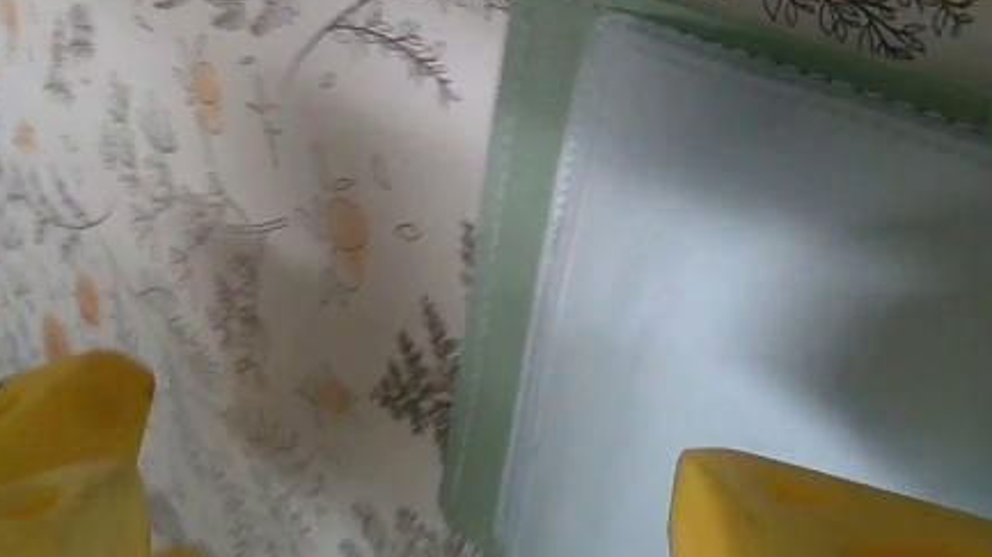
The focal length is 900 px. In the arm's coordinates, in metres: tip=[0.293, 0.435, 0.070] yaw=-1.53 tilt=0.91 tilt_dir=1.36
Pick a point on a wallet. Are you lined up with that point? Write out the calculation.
Wallet: at (786, 246)
Going straight down, the gripper lands at: (679, 356)
Offset right in the picture ≈ 0.014 m
Offset up in the picture ≈ 0.019 m
Picture right, in the arm's axes = (cos(yaw), sin(yaw)) = (cos(-1.53), sin(-1.53)) = (0.041, -0.999)
Picture up, in the arm's axes = (-sin(yaw), cos(yaw)) = (0.999, 0.041)
Move = offset right × picture right + offset up × picture up = 0.014 × (0.041, -0.999) + 0.019 × (0.999, 0.041) = (0.020, -0.013) m
Target = tip + move = (0.293, 0.435) + (0.020, -0.013) = (0.313, 0.422) m
Distance to move = √(0.020² + (-0.013)²) = 0.024 m
Lined up (within 0.02 m)? 0.024 ≥ 0.02, so no
